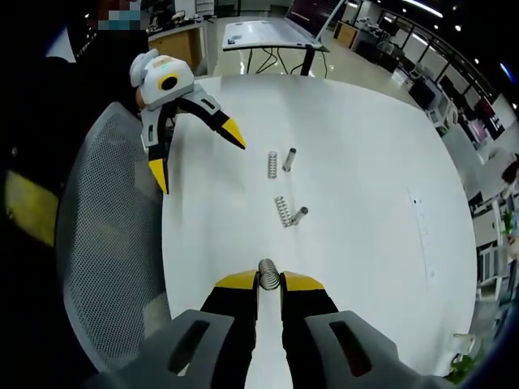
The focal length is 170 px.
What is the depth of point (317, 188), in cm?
31.0
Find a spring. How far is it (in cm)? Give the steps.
Pixel: (280, 202)
Opposite edges: (278, 196), (288, 226)
Apparent size = √((288 - 278)² + (226 - 196)²) = 32 px
Real size ≈ 5.3 cm
Depth = focal length · real size / apparent size = 170 · 5.3 / 32 = 28.2 cm
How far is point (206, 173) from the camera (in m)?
0.300
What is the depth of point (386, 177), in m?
0.343
